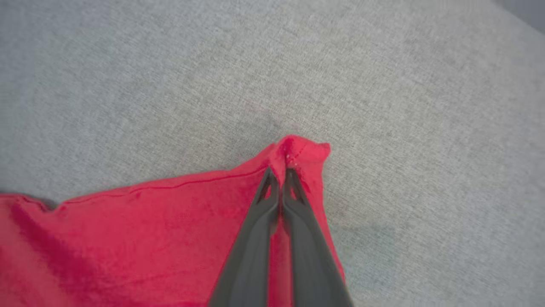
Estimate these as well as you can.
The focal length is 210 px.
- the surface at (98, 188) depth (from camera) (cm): 14.0
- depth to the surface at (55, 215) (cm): 13.5
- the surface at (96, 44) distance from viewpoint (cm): 14.0
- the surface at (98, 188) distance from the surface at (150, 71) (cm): 8.8
